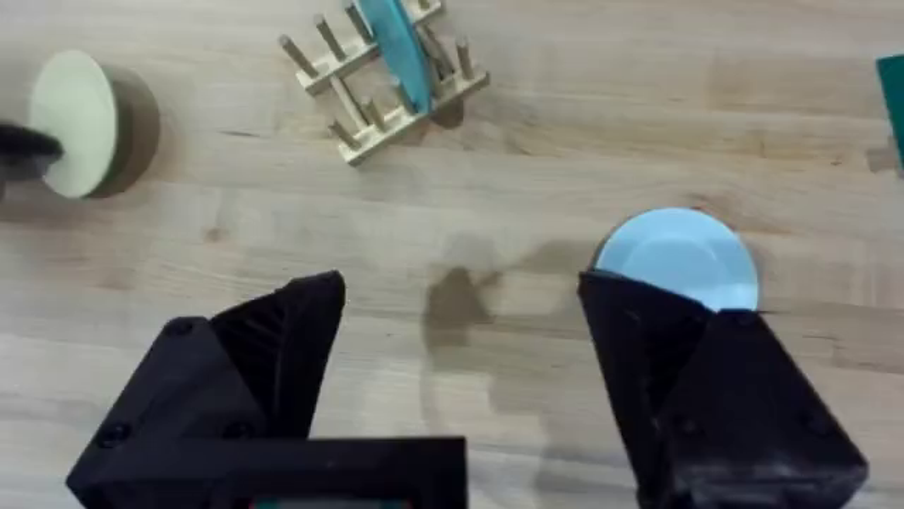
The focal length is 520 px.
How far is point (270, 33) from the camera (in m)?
0.424
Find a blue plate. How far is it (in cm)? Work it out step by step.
Position in the image: (678, 258)
Edges: (616, 229), (757, 279)
Span in pixels = sqrt((757 - 616)^2 + (279 - 229)^2) = 150 px
Actual span ≈ 10.4 cm
Depth = focal length * actual span / span in pixels = 520 * 10.4 / 150 = 36.1 cm
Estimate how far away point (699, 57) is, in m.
0.394
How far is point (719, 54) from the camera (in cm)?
39.3
